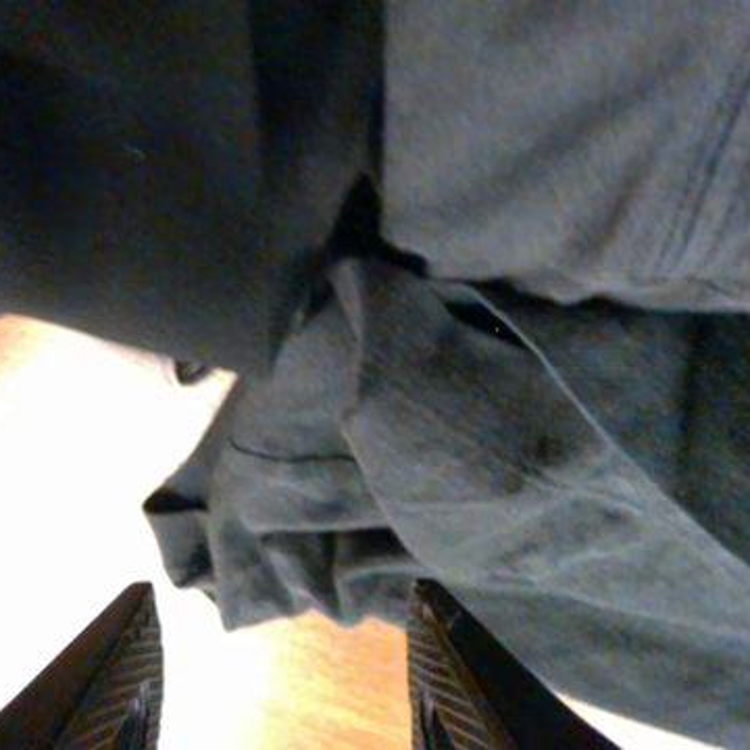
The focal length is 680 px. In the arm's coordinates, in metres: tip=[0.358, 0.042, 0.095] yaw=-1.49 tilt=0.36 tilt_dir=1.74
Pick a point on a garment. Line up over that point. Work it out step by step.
Garment: pixel (498, 459)
Where the gripper would land: (381, 422)
Offset right in the image ≈ 0.024 m
Offset up in the image ≈ -0.005 m
Image right, in the arm's axes = (cos(yaw), sin(yaw)) = (cos(-1.49), sin(-1.49)) = (0.081, -0.997)
Image up, in the arm's axes = (-sin(yaw), cos(yaw)) = (0.997, 0.081)
Move = offset right × image right + offset up × image up = 0.024 × (0.081, -0.997) + (-0.005) × (0.997, 0.081) = (-0.003, -0.024) m
Target = tip + move = (0.358, 0.042) + (-0.003, -0.024) = (0.355, 0.018) m
Length of the move = √((-0.003)² + (-0.024)²) = 0.024 m
Lined up before the move (within 0.02 m)? 0.024 ≥ 0.02, so no
